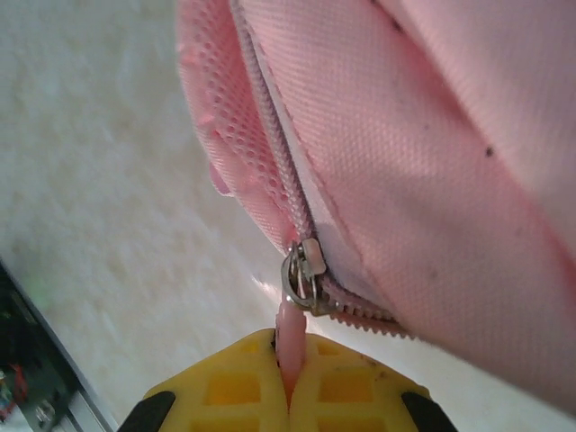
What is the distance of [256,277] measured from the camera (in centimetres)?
21.8

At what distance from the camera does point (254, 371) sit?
0.07 m

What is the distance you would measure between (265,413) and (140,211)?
0.772 ft

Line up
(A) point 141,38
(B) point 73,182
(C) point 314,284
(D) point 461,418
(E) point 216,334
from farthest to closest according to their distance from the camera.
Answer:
(B) point 73,182, (A) point 141,38, (E) point 216,334, (D) point 461,418, (C) point 314,284

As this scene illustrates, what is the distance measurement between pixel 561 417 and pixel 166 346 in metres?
0.23

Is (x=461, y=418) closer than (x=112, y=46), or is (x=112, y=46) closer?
(x=461, y=418)

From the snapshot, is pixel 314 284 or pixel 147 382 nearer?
pixel 314 284

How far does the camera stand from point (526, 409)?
155 millimetres

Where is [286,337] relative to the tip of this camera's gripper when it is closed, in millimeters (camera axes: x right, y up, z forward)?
(-1, 11, -20)

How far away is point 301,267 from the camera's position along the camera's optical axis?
2.62 inches

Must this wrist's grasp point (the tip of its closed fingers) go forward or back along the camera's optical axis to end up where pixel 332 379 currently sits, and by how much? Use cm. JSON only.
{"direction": "back", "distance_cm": 2.3}

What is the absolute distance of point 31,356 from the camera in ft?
1.02

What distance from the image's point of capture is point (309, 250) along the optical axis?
65 millimetres

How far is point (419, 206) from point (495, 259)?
0.044ft

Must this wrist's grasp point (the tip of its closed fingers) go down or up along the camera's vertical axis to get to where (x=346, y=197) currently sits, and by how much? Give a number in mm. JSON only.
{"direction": "up", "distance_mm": 39}

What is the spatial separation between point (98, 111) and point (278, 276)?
0.21 meters

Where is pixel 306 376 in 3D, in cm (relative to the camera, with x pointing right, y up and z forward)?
(0.4, -3.1, 6.9)

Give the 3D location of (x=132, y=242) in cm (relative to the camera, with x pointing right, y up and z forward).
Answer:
(-11.8, -1.7, 26.7)

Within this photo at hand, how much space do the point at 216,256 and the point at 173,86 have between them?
12.5cm

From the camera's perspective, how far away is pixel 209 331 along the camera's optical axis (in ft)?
0.77

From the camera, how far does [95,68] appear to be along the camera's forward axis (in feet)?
0.95

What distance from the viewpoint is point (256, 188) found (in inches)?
3.27

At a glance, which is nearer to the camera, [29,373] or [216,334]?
[216,334]

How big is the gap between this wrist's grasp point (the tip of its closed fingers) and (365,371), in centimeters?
2.8

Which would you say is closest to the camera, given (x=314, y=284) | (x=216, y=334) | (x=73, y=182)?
(x=314, y=284)

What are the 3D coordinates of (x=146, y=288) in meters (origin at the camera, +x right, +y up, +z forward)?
(-0.105, -0.051, 0.261)

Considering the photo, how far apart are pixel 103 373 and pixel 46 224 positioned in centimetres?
14.4
